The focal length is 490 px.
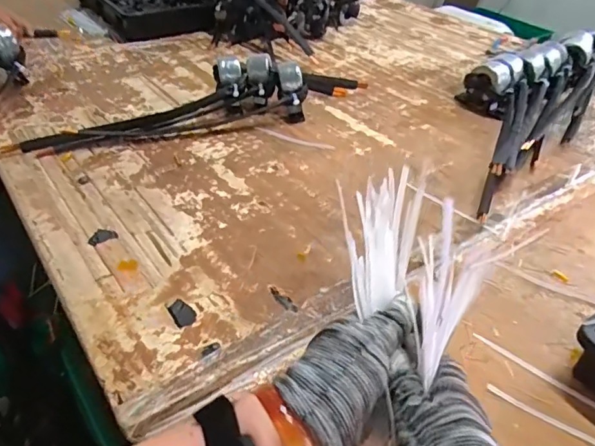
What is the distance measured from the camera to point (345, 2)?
1.195 m

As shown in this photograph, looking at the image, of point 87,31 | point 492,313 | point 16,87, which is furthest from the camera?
point 87,31

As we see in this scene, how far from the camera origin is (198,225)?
595mm

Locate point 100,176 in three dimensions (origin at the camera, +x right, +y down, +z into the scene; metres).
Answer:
(-0.273, -0.064, 0.660)

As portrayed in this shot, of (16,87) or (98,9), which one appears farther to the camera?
(98,9)

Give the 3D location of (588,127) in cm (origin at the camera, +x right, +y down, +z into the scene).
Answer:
(49.8, -16.4, 87.9)

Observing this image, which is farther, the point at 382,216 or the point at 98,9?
the point at 98,9

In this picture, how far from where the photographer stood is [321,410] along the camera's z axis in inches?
10.97

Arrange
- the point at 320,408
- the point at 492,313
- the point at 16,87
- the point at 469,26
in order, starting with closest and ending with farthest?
the point at 320,408
the point at 492,313
the point at 16,87
the point at 469,26

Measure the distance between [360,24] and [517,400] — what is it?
1.028 meters

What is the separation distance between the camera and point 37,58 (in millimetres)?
921

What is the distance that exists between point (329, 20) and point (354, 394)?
1.080 meters

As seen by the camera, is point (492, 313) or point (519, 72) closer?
point (492, 313)

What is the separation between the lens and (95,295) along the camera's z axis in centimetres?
49.6

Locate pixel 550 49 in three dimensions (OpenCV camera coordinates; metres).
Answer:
(0.469, -0.324, 0.947)

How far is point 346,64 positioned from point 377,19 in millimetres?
330

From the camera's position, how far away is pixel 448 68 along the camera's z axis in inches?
41.42

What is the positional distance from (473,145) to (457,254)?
11.07 inches

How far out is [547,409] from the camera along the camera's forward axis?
18.00 inches

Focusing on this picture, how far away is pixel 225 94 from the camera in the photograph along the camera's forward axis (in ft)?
2.610

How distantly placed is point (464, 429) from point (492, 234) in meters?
0.402

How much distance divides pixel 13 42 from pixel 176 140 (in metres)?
0.358

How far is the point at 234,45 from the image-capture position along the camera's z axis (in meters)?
1.074
